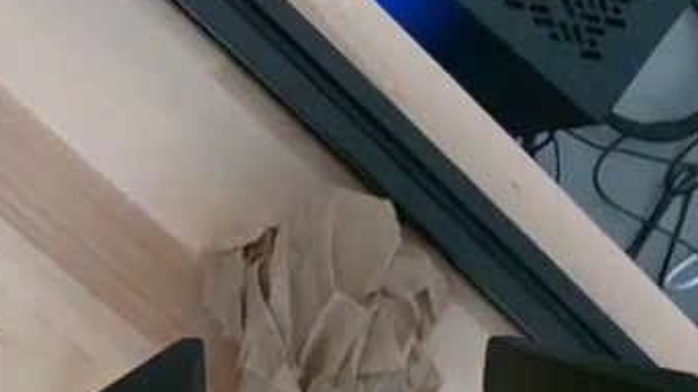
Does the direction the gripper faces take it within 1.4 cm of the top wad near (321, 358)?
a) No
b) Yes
a) No
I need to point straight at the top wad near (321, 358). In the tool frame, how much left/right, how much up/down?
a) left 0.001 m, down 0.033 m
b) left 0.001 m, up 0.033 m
a) left 0.001 m, down 0.033 m
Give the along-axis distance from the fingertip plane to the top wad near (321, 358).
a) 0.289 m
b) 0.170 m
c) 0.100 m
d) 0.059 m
d) 0.059 m
